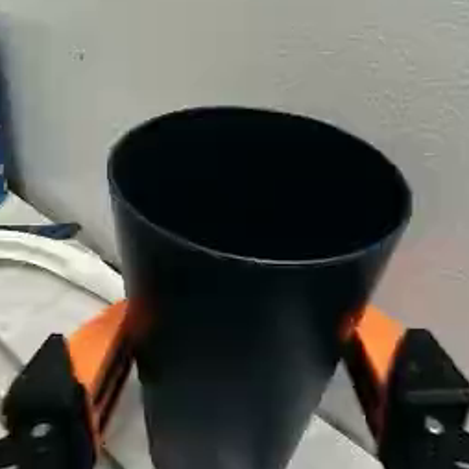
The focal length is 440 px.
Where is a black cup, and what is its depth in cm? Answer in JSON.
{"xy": [261, 218], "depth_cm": 17.7}
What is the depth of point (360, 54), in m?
0.160
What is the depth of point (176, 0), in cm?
20.2
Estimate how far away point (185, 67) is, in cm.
21.4
